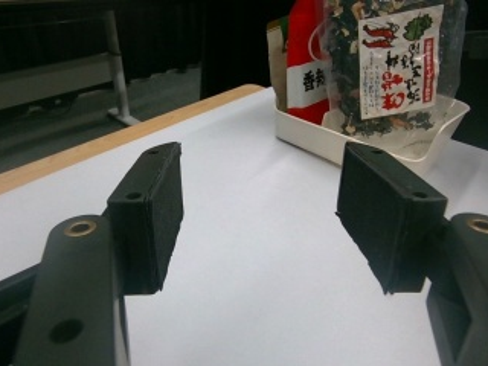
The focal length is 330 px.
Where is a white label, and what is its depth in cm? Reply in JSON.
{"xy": [397, 35], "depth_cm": 38.4}
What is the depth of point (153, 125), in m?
0.556
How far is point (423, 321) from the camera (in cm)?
27.8
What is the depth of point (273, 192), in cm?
40.6
